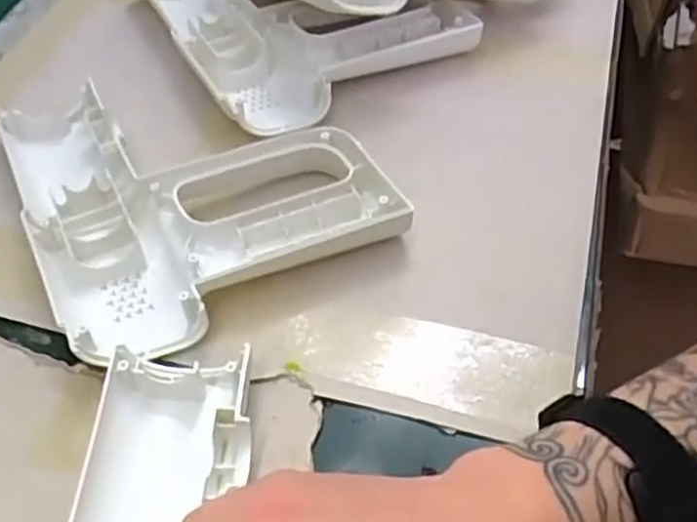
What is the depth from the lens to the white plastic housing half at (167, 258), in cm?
42.4
